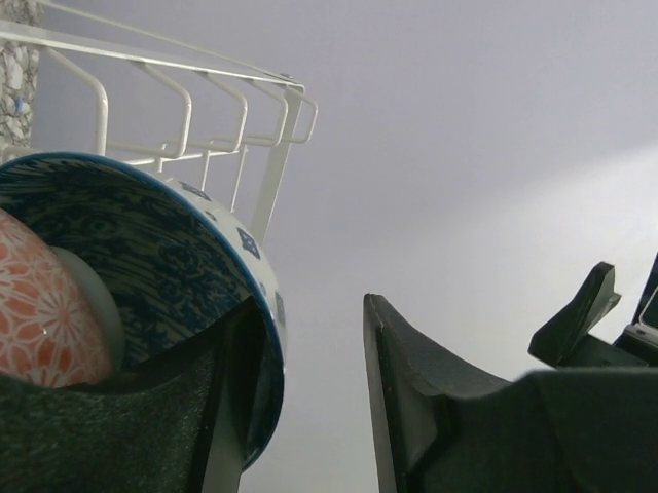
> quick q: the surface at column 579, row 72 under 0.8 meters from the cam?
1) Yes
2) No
1
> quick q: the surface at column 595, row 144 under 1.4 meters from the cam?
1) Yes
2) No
1
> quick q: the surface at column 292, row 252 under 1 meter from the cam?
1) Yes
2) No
1
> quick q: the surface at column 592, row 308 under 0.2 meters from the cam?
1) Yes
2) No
2
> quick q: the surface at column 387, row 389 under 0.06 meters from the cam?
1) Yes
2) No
2
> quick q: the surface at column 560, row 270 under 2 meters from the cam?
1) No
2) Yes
2
